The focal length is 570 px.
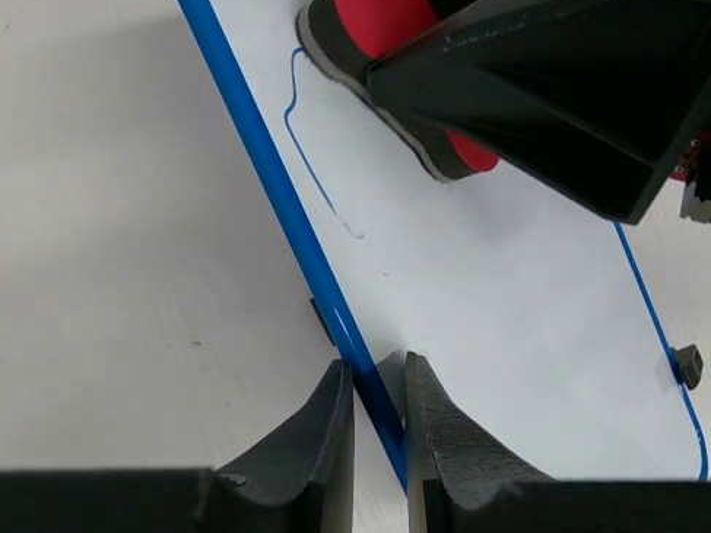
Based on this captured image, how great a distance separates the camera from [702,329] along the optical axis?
0.33 meters

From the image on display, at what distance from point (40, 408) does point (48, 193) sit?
10.0 cm

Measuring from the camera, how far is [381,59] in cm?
15.1

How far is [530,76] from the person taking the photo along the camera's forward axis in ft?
0.42

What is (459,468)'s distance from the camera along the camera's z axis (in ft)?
0.25

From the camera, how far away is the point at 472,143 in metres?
0.17

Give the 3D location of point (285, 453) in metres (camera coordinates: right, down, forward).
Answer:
(-0.010, 0.027, 0.083)

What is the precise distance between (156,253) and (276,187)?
162 mm

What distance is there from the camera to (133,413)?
0.906 feet

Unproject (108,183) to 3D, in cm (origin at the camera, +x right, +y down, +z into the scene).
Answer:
(-11.6, -3.9, 27.8)

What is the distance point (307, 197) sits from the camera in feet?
0.48

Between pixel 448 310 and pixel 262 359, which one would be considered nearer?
pixel 448 310

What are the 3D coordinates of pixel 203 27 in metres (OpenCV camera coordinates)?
(-0.035, -0.055, 0.137)

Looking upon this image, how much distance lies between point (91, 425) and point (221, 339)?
7.2 cm

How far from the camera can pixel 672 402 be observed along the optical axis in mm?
292

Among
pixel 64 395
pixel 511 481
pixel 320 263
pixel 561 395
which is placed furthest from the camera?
pixel 64 395

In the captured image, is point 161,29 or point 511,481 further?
point 161,29

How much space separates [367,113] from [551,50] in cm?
6.0

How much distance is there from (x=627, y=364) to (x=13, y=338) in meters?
0.28

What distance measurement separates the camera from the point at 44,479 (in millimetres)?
34

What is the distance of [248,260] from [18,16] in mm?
150

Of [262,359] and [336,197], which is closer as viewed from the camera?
[336,197]

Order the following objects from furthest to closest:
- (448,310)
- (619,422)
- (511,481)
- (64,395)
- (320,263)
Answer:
1. (64,395)
2. (619,422)
3. (448,310)
4. (320,263)
5. (511,481)
